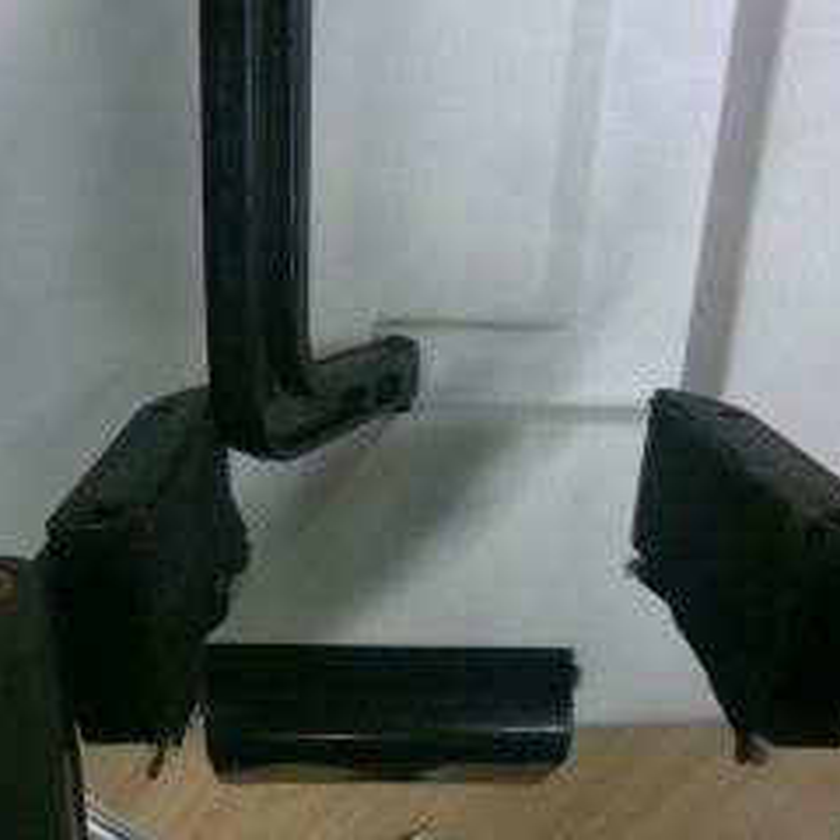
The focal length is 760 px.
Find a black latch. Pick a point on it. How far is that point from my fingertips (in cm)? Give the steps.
Where the fingertips would meet: at (432, 471), depth ≈ 11.4 cm
Black latch: at (386, 712), depth ≈ 13.8 cm
Ahead = object depth − fingertip depth = 13.8 − 11.4 = 2.4 cm
Right of the fingertips ≈ -0.6 cm
Down from the fingertips ≈ 4.6 cm
Straight-line distance = √(ahead² + right² + down²) = √(2.4² + (-0.6)² + 4.6²) = 5.2 cm
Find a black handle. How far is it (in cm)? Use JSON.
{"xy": [264, 229], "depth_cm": 7.4}
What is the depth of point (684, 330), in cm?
13.1
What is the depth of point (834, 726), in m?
0.07
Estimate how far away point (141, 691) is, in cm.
7.2
